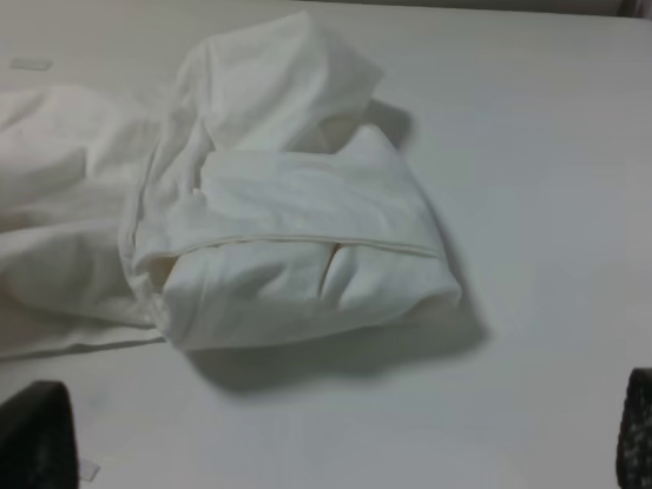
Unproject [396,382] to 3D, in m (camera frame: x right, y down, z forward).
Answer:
(0.040, 0.078, 0.403)

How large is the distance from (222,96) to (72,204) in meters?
0.126

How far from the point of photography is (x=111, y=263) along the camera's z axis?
426 millimetres

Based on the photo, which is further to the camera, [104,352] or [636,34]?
[636,34]

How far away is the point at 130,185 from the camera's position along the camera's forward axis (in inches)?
18.99

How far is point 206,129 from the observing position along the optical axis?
1.621 feet

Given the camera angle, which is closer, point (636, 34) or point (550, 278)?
point (550, 278)

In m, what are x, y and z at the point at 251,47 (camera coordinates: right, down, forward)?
(-0.052, -0.139, 0.504)

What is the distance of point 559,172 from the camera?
1.702 ft

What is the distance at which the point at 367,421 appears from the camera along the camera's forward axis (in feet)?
1.269

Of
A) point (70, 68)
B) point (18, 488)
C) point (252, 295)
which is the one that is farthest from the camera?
point (70, 68)

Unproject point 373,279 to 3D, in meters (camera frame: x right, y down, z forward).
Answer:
(0.026, 0.019, 0.388)

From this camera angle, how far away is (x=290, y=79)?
484 mm

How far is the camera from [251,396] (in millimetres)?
395

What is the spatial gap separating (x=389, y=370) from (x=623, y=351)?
0.452 feet

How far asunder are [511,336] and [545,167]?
15.6cm

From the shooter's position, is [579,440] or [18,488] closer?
[18,488]

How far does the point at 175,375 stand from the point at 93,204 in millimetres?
138

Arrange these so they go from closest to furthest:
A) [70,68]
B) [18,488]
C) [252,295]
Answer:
[18,488]
[252,295]
[70,68]

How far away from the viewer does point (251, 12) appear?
0.654 m

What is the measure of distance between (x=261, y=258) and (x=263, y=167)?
10.4cm

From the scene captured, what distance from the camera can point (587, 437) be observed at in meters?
0.384

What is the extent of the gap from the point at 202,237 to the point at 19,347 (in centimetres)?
12.9
